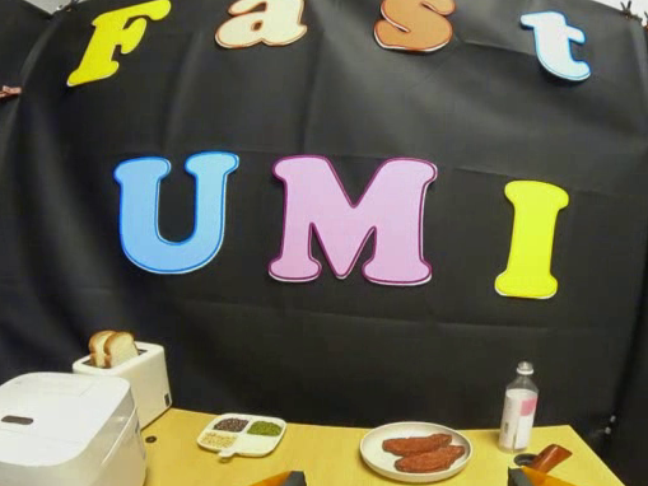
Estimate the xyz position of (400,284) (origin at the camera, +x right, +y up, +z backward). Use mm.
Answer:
(167, -102, -877)

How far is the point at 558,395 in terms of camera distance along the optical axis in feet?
2.728

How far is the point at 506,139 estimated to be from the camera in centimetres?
87.3

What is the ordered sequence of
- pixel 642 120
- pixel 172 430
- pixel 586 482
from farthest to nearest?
pixel 642 120
pixel 172 430
pixel 586 482

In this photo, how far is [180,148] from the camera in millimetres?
913

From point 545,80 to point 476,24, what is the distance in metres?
0.253

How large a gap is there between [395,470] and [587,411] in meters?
0.641

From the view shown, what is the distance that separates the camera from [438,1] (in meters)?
0.904

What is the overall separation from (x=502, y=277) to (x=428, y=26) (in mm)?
761

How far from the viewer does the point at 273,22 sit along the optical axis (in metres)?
0.916

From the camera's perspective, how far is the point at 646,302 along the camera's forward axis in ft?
2.651

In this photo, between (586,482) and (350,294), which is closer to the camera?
(586,482)

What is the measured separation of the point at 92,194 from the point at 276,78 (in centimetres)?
54.9

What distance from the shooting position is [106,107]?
35.87 inches

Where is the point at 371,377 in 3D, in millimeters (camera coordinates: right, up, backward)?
(100, -344, -871)

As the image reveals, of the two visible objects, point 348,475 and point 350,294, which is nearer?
point 348,475

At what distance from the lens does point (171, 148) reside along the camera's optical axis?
2.994ft
